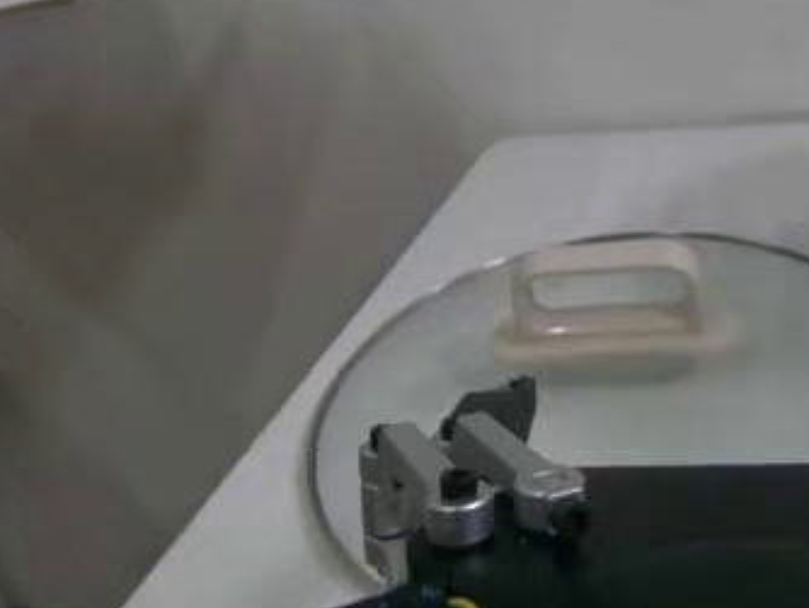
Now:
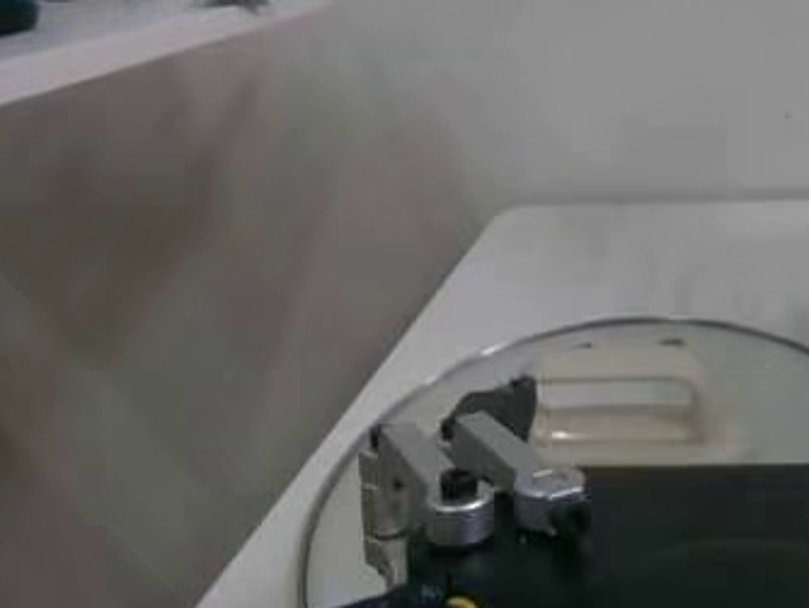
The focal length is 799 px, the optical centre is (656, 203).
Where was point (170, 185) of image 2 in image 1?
[161, 128]
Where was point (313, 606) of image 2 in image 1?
[324, 493]
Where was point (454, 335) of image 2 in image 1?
[451, 254]
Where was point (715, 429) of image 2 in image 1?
[711, 323]
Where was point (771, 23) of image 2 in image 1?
out of view
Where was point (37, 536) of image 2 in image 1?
[46, 484]
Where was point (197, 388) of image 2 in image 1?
[197, 333]
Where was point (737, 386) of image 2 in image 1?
[731, 290]
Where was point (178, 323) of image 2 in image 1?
[175, 268]
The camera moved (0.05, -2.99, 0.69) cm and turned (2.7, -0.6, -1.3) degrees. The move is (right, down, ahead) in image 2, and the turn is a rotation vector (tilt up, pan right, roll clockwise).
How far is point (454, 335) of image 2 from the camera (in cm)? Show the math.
Match in image 1: (451, 254)
Lens distortion: small
With the camera's turn undone = (451, 254) rotated by (-2.7, 0.6, 1.3) degrees = (458, 287)
Parallax in y = 287 − 335 = -48 px
Pixels from centre = 287 − 203 = 84 px
Depth = (focal length × move down − pixels from centre × move ahead) / parallax = (799 × (-2.99) − 84 × 0.69) / (-48) = (-2389.01 − 57.96) / (-48) = -2446.97 / (-48) = 51.0 cm
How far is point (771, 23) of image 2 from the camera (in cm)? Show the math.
Match in image 1: out of view, so can't triangulate
Depth ≈ 63.5 cm
